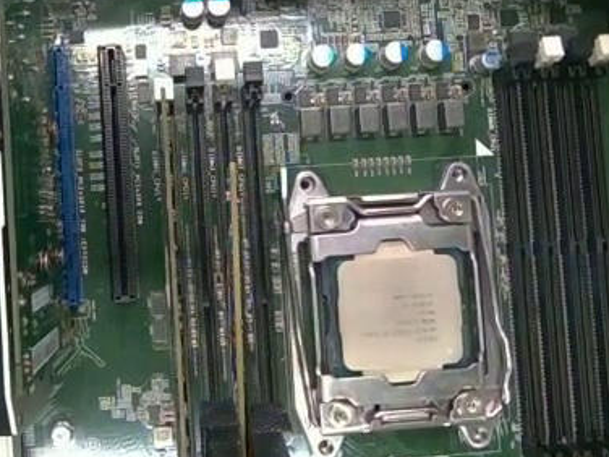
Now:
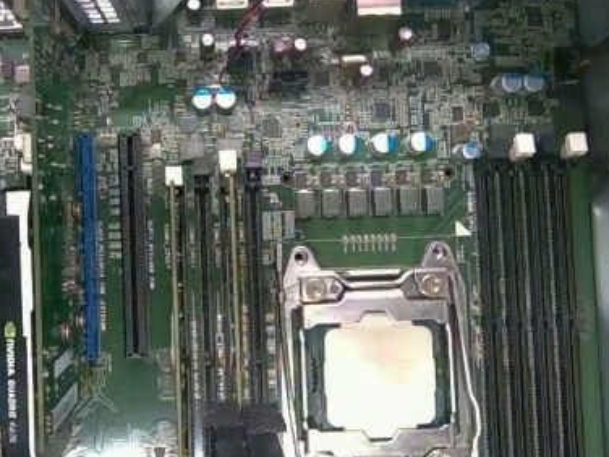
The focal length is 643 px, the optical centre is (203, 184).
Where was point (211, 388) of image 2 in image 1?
[211, 333]
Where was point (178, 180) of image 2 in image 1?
[170, 94]
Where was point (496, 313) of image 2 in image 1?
[524, 238]
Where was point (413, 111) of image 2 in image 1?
[426, 19]
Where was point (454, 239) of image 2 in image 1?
[474, 159]
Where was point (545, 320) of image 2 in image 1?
[576, 244]
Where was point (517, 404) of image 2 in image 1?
[549, 338]
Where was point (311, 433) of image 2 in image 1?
[325, 379]
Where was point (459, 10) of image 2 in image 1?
out of view
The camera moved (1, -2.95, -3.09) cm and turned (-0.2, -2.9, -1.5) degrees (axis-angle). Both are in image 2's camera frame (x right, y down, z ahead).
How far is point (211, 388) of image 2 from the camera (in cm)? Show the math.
Same point in image 1: (211, 333)
Lens distortion: small
With the camera's turn undone = (211, 333) rotated by (0.2, 2.9, 1.5) degrees = (240, 331)
Parallax in y = 331 - 388 = -57 px
Pixels from centre = 331 - 184 = 147 px
Depth = (focal length × move down - pixels from centre × move ahead) / parallax = (643 × (-2.95) - 147 × (-3.09)) / (-57) = (-1896.85 - (-454.23)) / (-57) = -1442.62 / (-57) = 25.3 cm
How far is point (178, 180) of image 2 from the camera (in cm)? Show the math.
Same point in image 1: (170, 94)
Lens distortion: small
With the camera's turn undone = (170, 94) rotated by (0.2, 2.9, 1.5) degrees = (205, 91)
Parallax in y = 91 - 180 = -89 px
Pixels from centre = 91 - 184 = -93 px
Depth = (focal length × move down - pixels from centre × move ahead) / parallax = (643 × (-2.95) - (-93) × (-3.09)) / (-89) = (-1896.85 - 287.37) / (-89) = -2184.22 / (-89) = 24.5 cm
